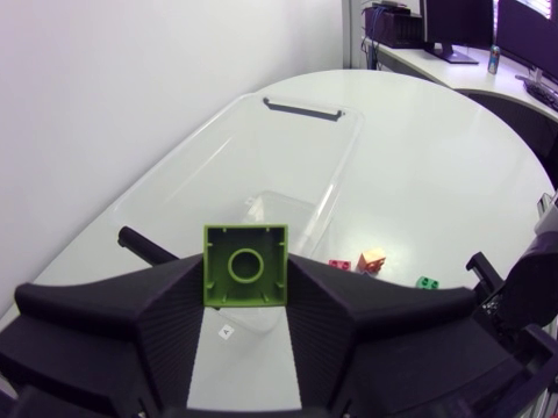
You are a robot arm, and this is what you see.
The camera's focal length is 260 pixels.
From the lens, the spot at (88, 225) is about 444 mm away.
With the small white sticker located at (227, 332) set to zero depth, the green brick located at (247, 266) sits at -211 mm.
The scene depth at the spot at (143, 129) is 506 mm.
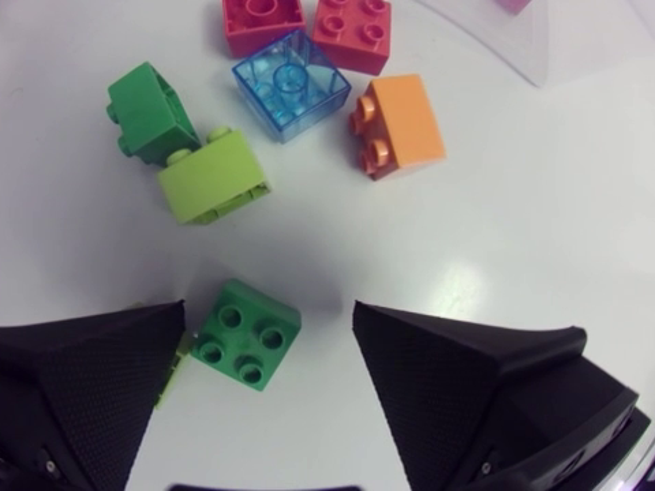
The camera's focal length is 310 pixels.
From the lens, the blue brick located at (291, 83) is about 101 mm away.
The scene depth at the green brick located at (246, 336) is 105 mm.
